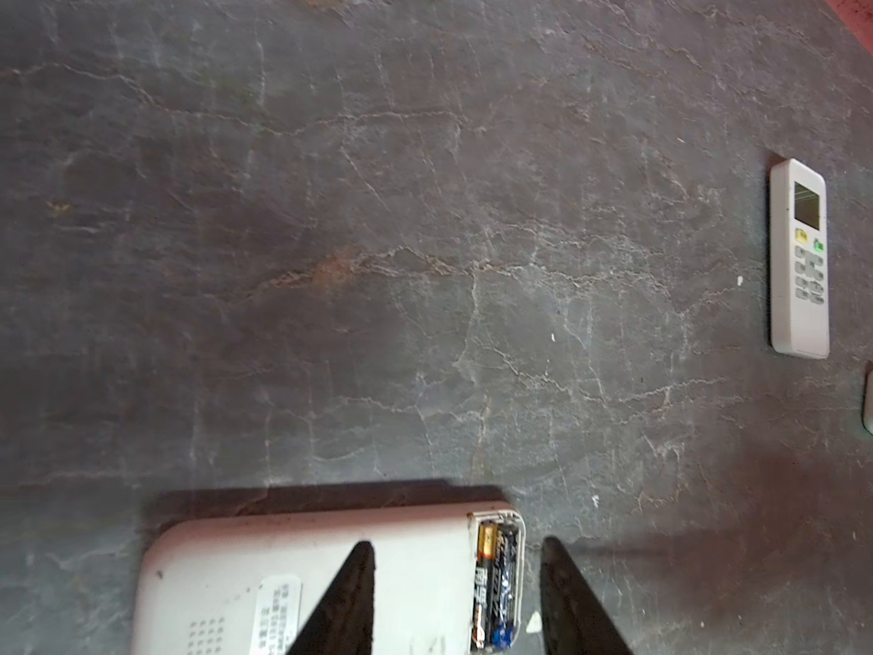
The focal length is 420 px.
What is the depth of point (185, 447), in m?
0.13
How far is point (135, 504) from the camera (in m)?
0.13
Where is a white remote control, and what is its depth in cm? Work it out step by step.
Position in the image: (798, 186)
Opposite edges: (798, 161), (800, 356)
Size in the image = sqrt((800 - 798)^2 + (356 - 161)^2) = 195 px
True size ≈ 13.2 cm
Depth = focal length * true size / size in the image = 420 * 13.2 / 195 = 28.4 cm
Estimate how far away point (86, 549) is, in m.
0.12
